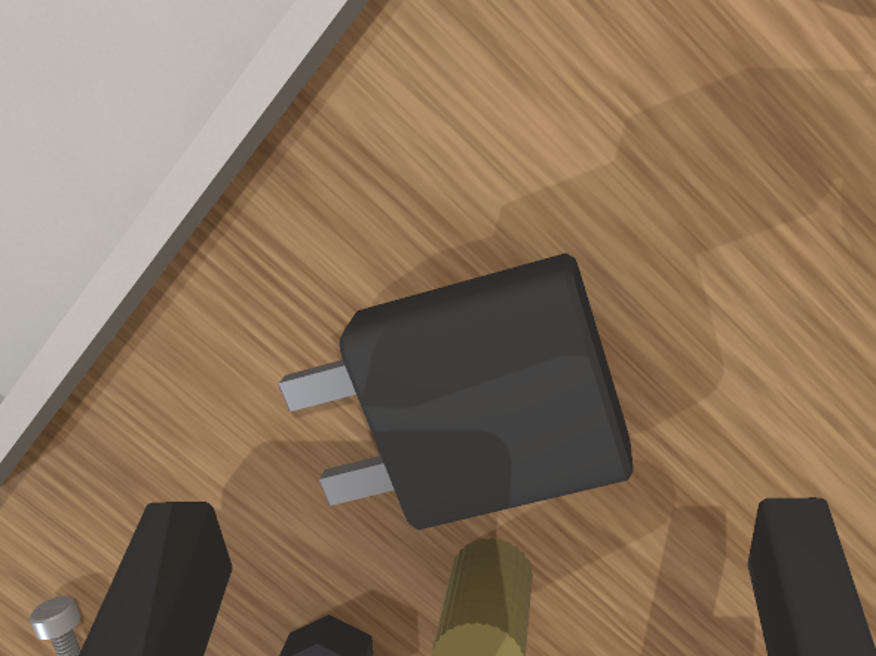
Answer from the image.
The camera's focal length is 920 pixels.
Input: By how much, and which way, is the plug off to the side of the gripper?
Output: left 0.3cm
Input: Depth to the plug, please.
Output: 17.1cm
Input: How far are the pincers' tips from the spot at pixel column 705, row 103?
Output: 8.6cm
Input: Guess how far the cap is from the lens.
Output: 18.2cm
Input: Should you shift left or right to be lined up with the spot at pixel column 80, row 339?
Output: left
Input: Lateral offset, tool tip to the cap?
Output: left 0.2cm
